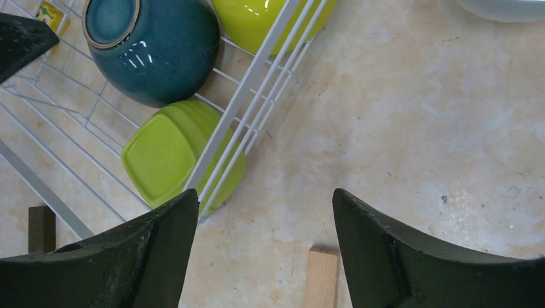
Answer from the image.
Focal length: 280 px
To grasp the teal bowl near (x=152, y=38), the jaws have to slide left.
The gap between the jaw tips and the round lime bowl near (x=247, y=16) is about 13.4 centimetres.
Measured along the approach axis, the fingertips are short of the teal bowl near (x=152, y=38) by 12.5 centimetres.
